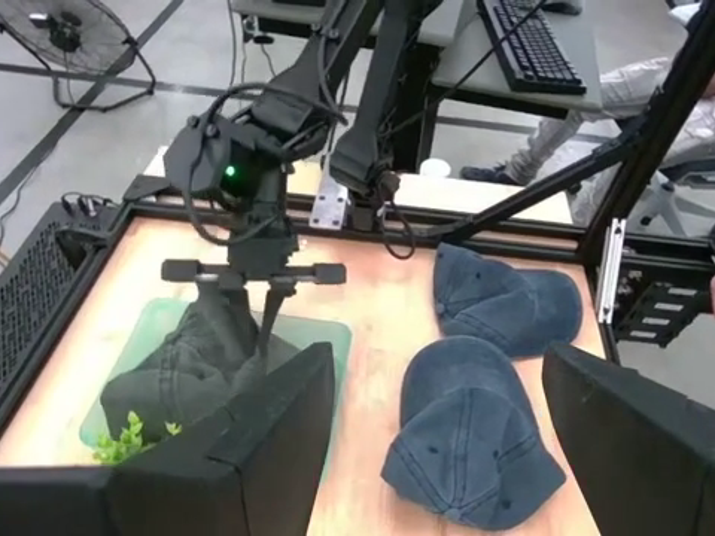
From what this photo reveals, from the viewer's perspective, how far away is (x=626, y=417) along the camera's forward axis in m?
0.07

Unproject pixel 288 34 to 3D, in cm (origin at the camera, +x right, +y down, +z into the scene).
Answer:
(-15.1, -51.4, 107.7)

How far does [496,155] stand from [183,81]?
178.5 centimetres

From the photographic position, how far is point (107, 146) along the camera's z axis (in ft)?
7.76

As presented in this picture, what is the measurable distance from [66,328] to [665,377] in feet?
5.92

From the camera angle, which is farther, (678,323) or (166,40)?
(166,40)

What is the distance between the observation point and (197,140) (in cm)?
45.4

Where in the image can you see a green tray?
[322, 334]

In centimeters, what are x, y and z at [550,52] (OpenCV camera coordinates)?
(43.9, -48.9, 106.9)

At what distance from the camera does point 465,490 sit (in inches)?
17.93

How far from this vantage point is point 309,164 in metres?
0.89

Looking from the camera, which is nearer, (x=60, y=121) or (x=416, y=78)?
(x=416, y=78)

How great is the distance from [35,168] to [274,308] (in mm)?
2248

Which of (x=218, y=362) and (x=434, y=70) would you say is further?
(x=434, y=70)

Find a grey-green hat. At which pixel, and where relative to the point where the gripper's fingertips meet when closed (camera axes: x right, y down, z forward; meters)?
[191,371], offset (-0.176, 0.079, 0.363)

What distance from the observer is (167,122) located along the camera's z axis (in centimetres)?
251.9

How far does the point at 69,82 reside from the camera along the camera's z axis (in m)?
2.72

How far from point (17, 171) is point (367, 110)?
7.207 feet

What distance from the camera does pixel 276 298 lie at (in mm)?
503
